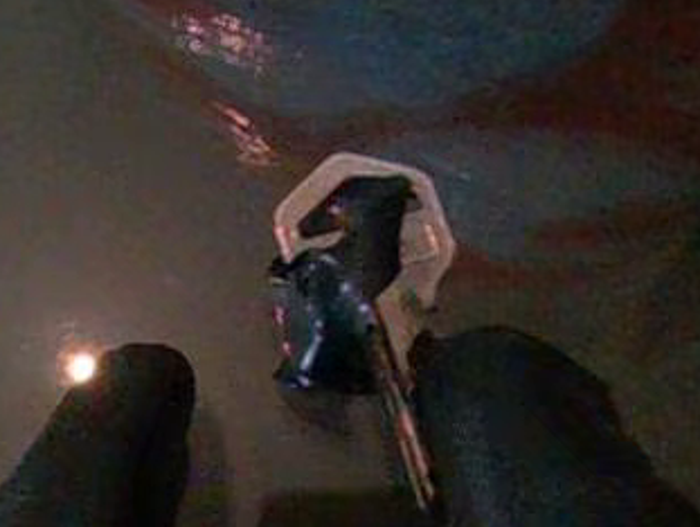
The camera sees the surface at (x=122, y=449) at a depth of 0.08 m.
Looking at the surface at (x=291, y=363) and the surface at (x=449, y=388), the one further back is the surface at (x=291, y=363).
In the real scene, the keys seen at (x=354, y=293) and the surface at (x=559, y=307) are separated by 0.04 m, point to point.
